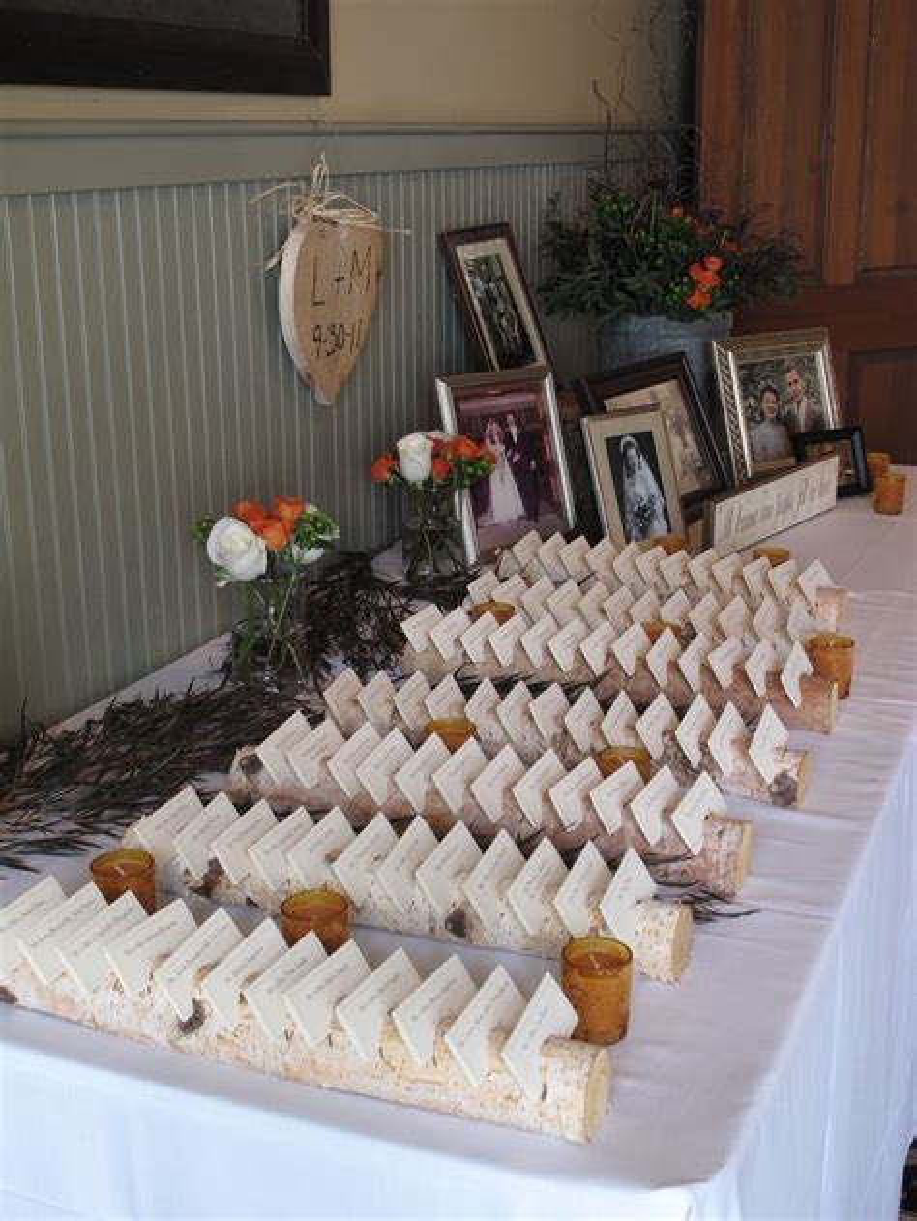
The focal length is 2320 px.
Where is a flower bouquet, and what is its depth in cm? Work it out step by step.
Position in the image: (266, 577)
Edges: (260, 678), (275, 498)
Span in the image = √((275 - 260)² + (678 - 498)²) = 181 px
True span ≈ 18.6 cm
Distance = focal length · true span / span in the image = 2320 · 18.6 / 181 = 238.4 cm
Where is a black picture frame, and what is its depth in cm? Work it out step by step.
Position in the image: (691, 407)
Edges: (620, 370), (724, 488)
Span in the image = √((724 - 620)² + (488 - 370)²) = 157 px
True span ≈ 21.7 cm
Distance = focal length · true span / span in the image = 2320 · 21.7 / 157 = 320.7 cm
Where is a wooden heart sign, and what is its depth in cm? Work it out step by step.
Position in the image: (327, 298)
Edges: (320, 401), (335, 221)
Span in the image = √((335 - 320)² + (401 - 221)²) = 181 px
True span ≈ 20.9 cm
Distance = focal length · true span / span in the image = 2320 · 20.9 / 181 = 267.9 cm
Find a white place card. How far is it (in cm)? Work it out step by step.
Position in the image: (536, 1034)
Edges: (519, 1086), (558, 983)
Span in the image = √((558 - 519)² + (1086 - 983)²) = 110 px
True span ≈ 8.3 cm
Distance = focal length · true span / span in the image = 2320 · 8.3 / 110 = 175.1 cm
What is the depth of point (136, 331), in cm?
241.0
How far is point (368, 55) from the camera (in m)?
2.850
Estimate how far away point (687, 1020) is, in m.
1.855
